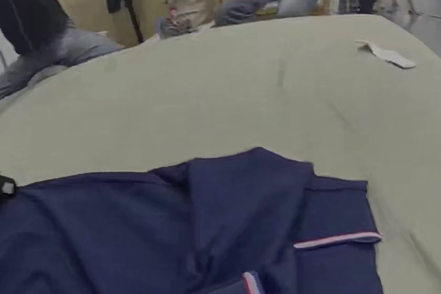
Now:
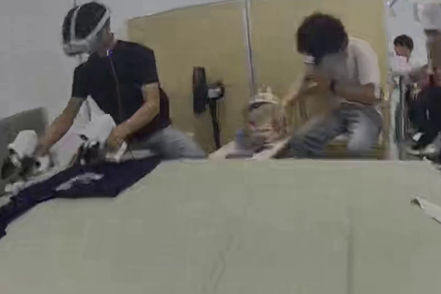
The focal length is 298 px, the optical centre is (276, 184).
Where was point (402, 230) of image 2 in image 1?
[350, 77]
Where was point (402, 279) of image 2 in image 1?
[355, 134]
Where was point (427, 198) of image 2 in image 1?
[380, 45]
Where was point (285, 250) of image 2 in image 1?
[188, 120]
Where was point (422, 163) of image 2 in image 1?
[371, 15]
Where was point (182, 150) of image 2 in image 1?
[95, 48]
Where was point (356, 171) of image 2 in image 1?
[289, 26]
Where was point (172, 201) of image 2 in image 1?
[69, 101]
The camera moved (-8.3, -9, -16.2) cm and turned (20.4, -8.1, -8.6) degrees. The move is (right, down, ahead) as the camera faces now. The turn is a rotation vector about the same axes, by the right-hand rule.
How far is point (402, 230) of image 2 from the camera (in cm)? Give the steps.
In image 1: (350, 77)
Lens distortion: too large to triangulate
Depth ≈ 65.1 cm
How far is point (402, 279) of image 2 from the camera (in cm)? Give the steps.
In image 1: (355, 134)
Lens distortion: too large to triangulate
Depth ≈ 49.8 cm
